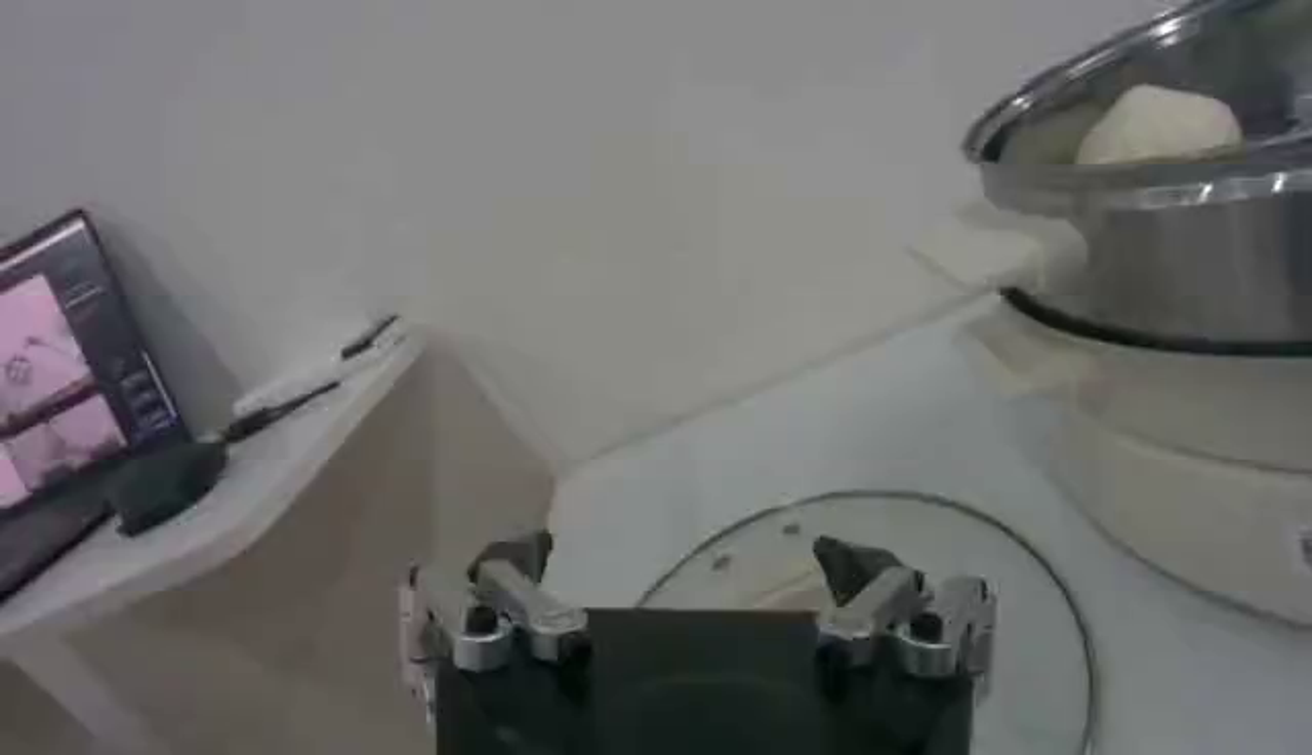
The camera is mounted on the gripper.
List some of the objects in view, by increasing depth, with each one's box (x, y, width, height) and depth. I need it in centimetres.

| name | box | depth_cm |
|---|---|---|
| round glass lid | [642, 492, 455, 263] | 31.5 |
| black computer mouse | [107, 441, 121, 94] | 47.5 |
| laptop | [0, 211, 189, 388] | 65.5 |

